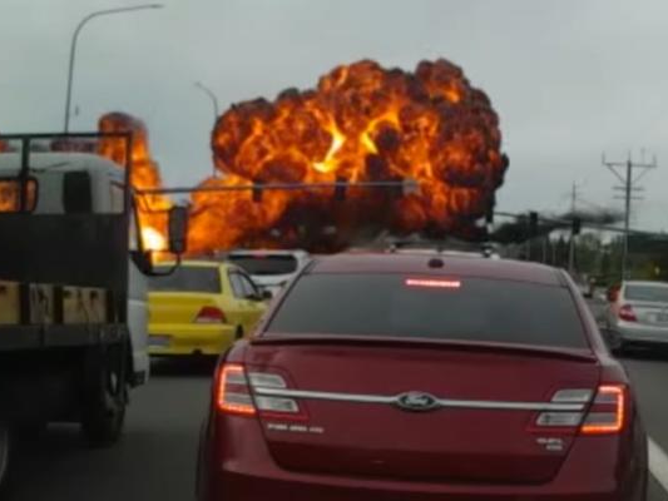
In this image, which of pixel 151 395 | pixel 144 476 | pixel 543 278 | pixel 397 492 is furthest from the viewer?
pixel 151 395

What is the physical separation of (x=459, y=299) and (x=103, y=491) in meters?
3.21

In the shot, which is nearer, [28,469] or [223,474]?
[223,474]

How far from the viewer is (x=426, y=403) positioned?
15.1 ft

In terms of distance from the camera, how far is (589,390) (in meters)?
4.72

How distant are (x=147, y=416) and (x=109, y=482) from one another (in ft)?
11.8

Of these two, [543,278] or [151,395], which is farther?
[151,395]

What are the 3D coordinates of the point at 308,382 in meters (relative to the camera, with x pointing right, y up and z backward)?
(-0.10, -0.52, -4.73)

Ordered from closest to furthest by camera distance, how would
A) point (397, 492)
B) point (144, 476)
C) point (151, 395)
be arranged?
point (397, 492), point (144, 476), point (151, 395)

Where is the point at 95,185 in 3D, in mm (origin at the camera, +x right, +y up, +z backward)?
(-1832, 497, -9391)

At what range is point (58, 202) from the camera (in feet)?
30.2

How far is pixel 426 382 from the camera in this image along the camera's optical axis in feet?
15.3

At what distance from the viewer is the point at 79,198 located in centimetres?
926

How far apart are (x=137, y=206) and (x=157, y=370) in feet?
19.6

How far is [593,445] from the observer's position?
182 inches

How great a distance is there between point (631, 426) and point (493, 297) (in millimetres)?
1085

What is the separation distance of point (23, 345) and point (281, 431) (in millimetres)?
2261

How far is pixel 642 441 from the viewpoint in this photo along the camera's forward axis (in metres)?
5.02

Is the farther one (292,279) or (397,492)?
(292,279)

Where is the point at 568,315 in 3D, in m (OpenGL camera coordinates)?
(1.08, -0.30, -5.54)

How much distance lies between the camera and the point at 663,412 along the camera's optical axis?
1307 centimetres

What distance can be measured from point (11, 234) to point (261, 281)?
17.6m

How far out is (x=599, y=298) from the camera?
37.2 m
